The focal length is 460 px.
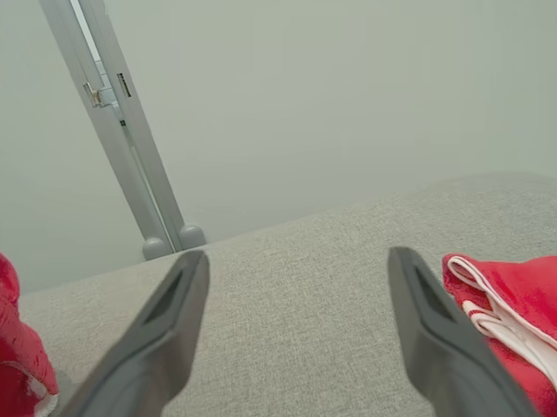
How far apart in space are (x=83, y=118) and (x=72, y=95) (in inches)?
1.26

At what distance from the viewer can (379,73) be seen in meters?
0.684

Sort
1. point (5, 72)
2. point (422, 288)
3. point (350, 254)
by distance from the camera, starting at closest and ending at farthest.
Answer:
point (422, 288)
point (350, 254)
point (5, 72)

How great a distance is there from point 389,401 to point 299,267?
13.7 cm

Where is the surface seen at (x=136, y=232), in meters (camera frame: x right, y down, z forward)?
(-0.216, 0.039, 0.697)

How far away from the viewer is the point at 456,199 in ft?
1.291

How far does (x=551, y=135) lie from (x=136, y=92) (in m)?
0.702

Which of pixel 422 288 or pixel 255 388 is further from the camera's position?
pixel 255 388

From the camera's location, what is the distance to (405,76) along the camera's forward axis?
0.697 m

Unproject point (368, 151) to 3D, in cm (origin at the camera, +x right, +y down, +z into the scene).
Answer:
(14.6, -8.9, 73.3)

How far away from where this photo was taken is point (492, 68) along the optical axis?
72.5 centimetres

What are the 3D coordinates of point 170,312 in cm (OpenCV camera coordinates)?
(-2.1, 2.1, 8.8)

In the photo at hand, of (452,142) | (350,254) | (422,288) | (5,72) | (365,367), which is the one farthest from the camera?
(452,142)

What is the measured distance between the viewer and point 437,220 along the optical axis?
1.194ft

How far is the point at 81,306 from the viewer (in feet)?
1.190

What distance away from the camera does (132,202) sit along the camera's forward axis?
674 millimetres

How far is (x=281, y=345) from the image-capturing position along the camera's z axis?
266 millimetres

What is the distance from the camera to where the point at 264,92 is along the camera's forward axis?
65.7 cm

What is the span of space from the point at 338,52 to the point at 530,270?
1.627 ft

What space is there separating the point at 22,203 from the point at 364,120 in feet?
1.699

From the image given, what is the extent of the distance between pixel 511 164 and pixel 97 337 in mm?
755

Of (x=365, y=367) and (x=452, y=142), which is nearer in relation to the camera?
(x=365, y=367)

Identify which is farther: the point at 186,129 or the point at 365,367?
the point at 186,129
